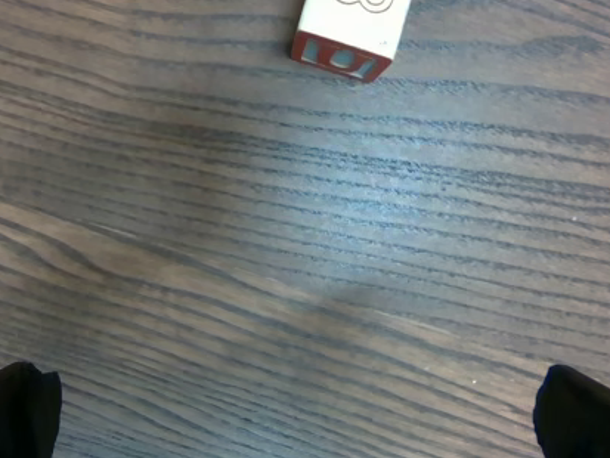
| the spot at column 467, row 247 distance to camera | 179 mm |
| Distance (the spot at column 59, row 231, the spot at column 467, row 247) | 146 mm |
| distance camera to the spot at column 214, row 37 | 166 mm |
| measured depth of the spot at column 14, row 14 | 158 mm |
| the spot at column 551, row 445 camera range | 92 mm |
| camera depth of the spot at column 361, row 114 | 172 mm |
| camera range to the spot at column 483, row 282 | 180 mm |
